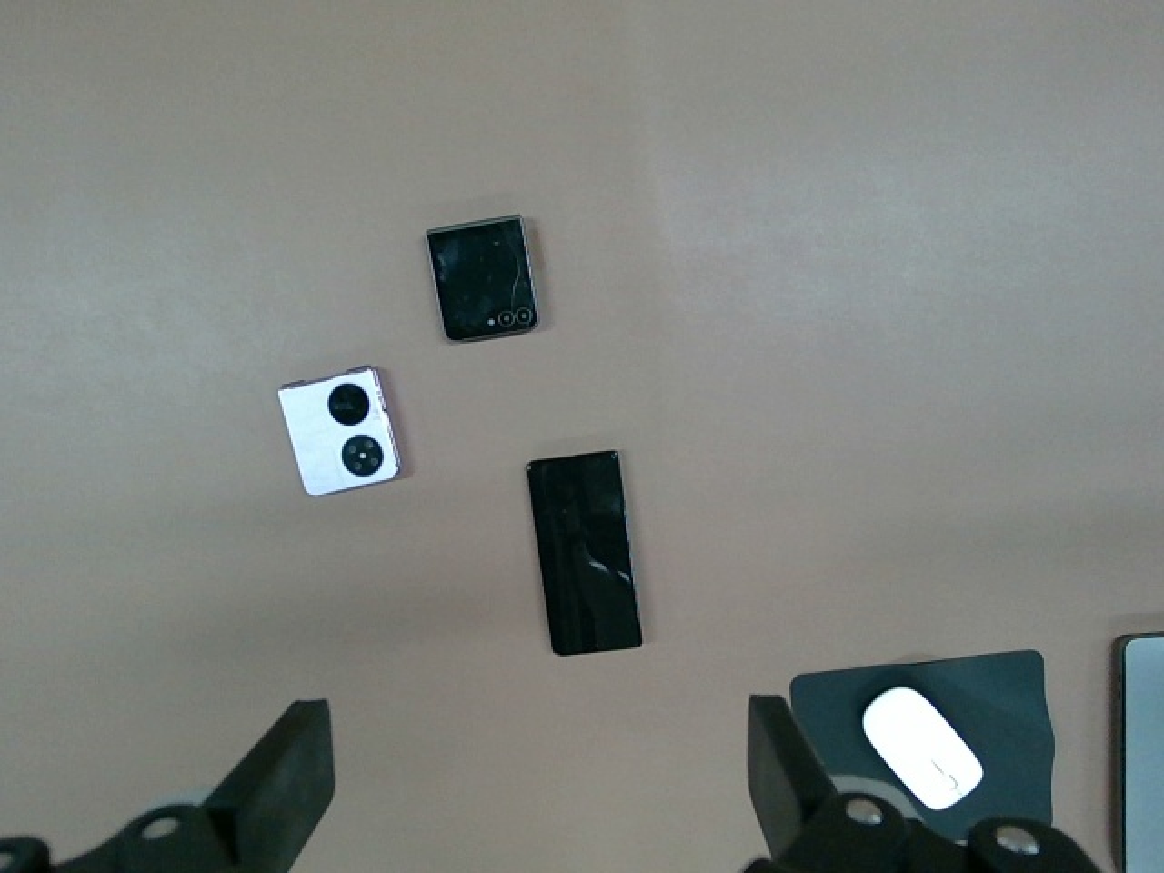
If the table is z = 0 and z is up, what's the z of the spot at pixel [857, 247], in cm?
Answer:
approx. 0 cm
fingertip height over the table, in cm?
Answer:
approx. 39 cm
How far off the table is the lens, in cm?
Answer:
approx. 54 cm
